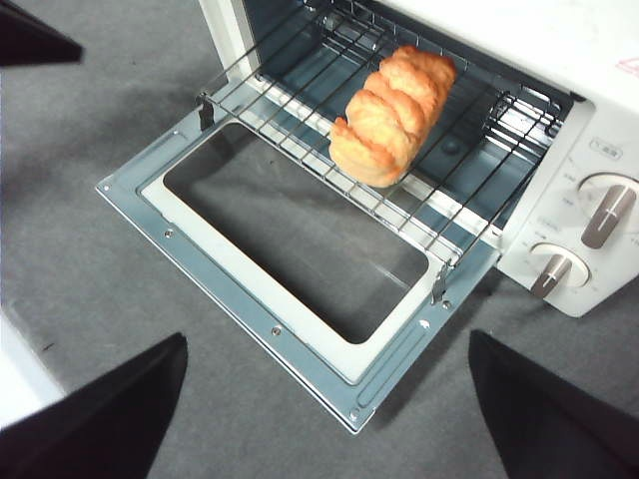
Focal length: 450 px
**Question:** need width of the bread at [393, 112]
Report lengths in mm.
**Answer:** 57 mm

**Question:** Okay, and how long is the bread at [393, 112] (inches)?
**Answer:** 4 in

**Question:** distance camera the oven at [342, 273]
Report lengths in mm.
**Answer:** 380 mm

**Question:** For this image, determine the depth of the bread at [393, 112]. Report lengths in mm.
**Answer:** 307 mm

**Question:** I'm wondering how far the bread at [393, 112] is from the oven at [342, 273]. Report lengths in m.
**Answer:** 0.14 m

